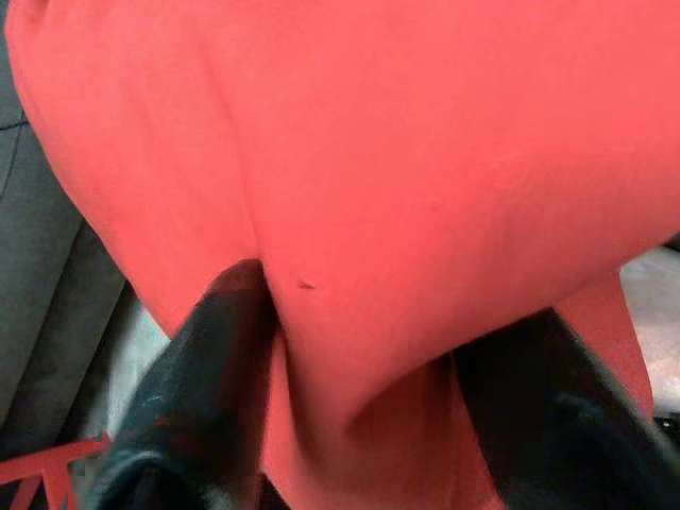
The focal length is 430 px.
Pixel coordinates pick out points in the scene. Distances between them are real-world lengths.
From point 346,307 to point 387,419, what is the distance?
0.022 m

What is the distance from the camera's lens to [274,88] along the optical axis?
0.226ft

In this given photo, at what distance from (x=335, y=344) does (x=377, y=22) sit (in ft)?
0.157

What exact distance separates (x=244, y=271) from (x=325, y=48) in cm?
3.9

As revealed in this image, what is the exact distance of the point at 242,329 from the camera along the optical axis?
0.204 ft

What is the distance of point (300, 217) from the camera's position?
6.5cm

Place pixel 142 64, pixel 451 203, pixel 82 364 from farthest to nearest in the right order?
pixel 82 364
pixel 142 64
pixel 451 203

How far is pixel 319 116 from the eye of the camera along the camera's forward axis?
0.064m

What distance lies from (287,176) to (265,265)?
0.015 meters

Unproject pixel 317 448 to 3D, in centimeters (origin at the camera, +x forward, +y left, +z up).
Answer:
(7.6, 0.4, -3.6)

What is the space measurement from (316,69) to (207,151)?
0.139 feet

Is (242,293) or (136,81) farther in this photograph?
(136,81)

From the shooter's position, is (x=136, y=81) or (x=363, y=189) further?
(x=136, y=81)

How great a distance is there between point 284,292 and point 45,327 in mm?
970

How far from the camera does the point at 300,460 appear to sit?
83 mm

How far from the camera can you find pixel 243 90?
72 mm

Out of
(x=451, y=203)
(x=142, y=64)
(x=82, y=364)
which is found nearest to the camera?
(x=451, y=203)

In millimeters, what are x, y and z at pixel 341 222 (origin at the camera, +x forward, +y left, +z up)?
(62, 0, 4)

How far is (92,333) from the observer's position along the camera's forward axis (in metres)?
0.903

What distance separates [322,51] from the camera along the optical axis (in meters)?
0.066

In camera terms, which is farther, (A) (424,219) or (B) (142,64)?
(B) (142,64)

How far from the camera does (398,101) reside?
0.060 m

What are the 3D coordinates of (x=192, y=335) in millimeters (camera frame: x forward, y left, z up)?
(62, 21, -12)
